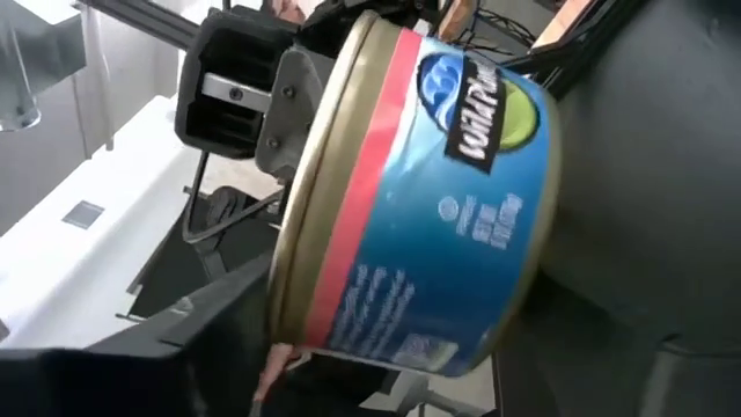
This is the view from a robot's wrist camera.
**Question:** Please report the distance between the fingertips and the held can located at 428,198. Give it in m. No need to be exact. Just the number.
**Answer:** 0.04

